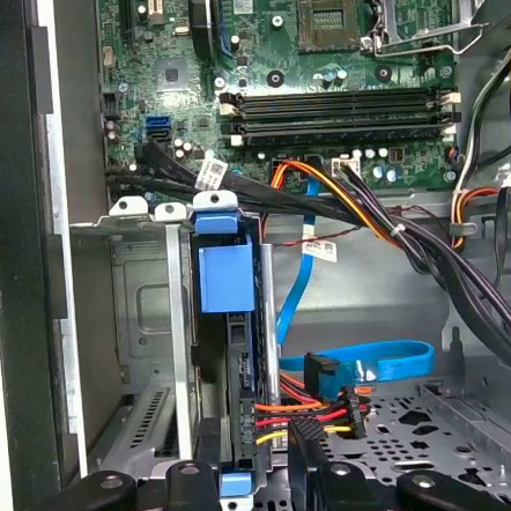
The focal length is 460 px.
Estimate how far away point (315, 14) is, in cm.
31.5
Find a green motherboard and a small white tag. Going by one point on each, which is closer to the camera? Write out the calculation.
Green motherboard: pixel (290, 37), depth: about 31.6 cm
Small white tag: pixel (318, 249), depth: about 27.7 cm
Comparison: 27.7 < 31.6
Answer: small white tag
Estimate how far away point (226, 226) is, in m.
0.177
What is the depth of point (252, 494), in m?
0.186
